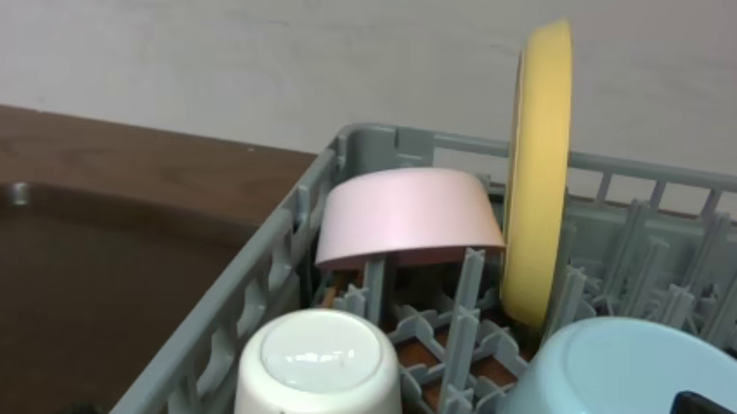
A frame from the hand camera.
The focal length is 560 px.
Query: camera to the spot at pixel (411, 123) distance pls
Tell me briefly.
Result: 59.7 centimeters or so.
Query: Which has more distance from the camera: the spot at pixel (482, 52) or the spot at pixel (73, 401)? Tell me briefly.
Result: The spot at pixel (482, 52).
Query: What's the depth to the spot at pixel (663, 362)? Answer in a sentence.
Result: The camera is 22.6 centimeters from the spot at pixel (663, 362).
